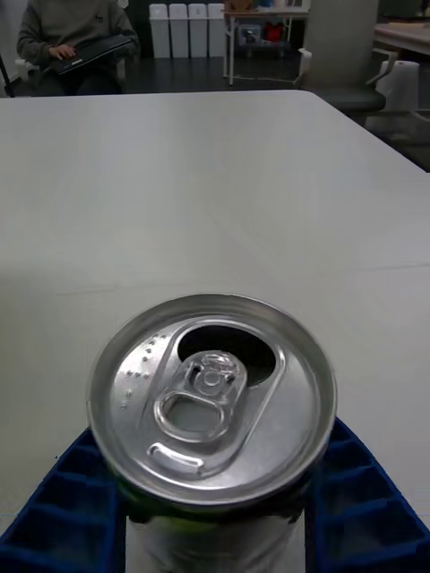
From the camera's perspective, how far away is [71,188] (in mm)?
380

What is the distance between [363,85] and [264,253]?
2.707 meters

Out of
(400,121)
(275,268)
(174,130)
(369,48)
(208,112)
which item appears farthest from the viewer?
(400,121)

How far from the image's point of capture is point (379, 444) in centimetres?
16.8

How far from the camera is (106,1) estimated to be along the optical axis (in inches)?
69.36

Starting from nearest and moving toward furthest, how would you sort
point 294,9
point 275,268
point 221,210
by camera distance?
point 275,268
point 221,210
point 294,9

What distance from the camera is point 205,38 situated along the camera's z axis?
435.6cm

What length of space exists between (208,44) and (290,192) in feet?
16.449

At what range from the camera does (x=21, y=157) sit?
448 mm

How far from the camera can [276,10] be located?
151.51 inches

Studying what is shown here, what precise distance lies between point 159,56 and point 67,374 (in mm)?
5504

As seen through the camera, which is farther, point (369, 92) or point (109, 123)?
point (369, 92)

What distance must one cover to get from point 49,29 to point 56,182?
1.959m

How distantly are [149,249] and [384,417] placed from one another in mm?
207

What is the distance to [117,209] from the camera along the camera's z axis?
34.5cm

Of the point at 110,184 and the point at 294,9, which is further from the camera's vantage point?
the point at 294,9

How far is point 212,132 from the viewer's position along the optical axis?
1.668ft

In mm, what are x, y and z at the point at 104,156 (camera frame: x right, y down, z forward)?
(-136, -169, 445)

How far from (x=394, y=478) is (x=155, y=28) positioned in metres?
5.353

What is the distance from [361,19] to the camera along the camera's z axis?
2192 millimetres

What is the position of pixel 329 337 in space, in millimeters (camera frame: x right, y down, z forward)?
(74, 30, 220)

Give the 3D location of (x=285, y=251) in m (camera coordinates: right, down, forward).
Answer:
(0.061, -0.031, 0.290)

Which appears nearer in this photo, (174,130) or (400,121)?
(174,130)
